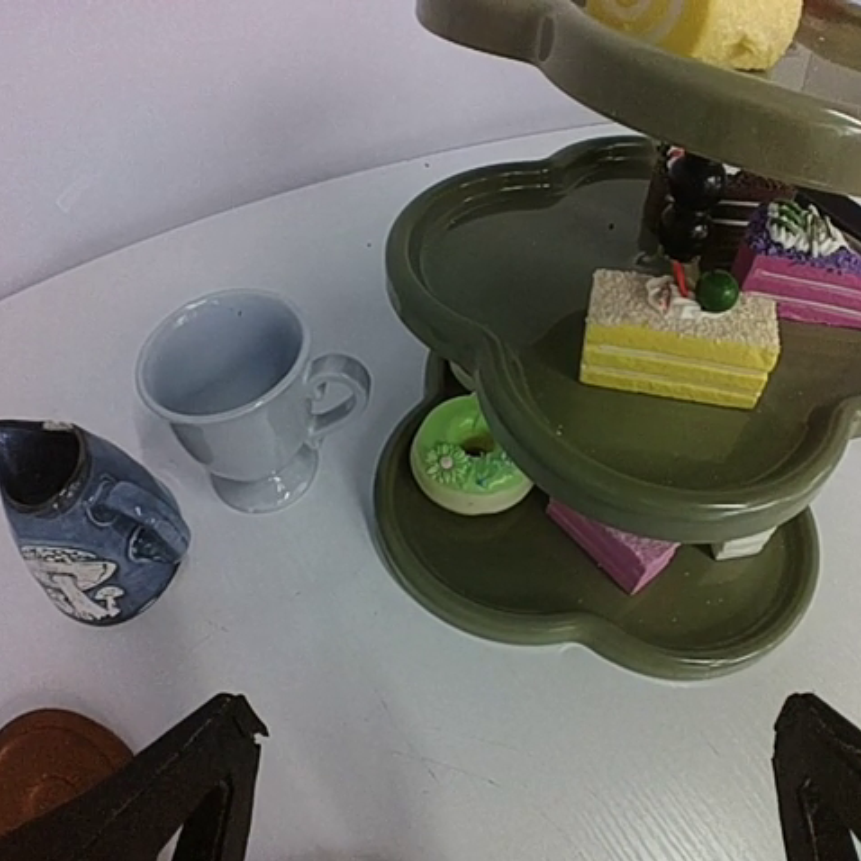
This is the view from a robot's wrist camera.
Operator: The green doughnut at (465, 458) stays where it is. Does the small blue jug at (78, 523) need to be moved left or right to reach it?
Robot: right
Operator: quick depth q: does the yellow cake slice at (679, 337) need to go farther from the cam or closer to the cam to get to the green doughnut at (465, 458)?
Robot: farther
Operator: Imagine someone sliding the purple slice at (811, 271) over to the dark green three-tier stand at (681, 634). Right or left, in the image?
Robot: left
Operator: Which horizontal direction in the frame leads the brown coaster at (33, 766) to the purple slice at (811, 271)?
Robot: right
